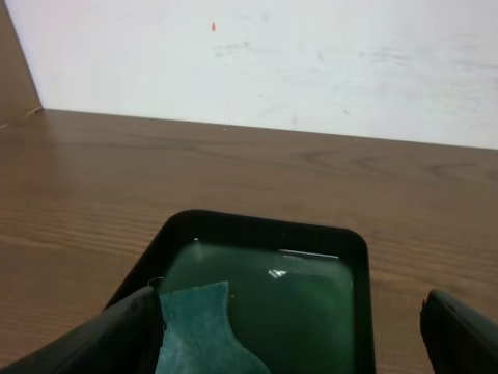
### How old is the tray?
Can't tell from the photo.

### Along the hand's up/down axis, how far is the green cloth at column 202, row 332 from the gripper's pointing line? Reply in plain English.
Move 12.6 cm down.

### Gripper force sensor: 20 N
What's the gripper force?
20 N

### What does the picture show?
A dark green tray with a green cloth in it sits on a brown wooden surface, with black gripper fingers at the lower edges.

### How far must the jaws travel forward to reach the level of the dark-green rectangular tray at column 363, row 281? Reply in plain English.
15.3 cm in the pointing direction.

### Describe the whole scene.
A dark, round-cornered tray rests on a brown wood-grain surface, with a teal-green cloth in its left part. Behind it is a white surface with some scuffs and a small reddish mark. Dark gripper fingers show at the bottom left and right.

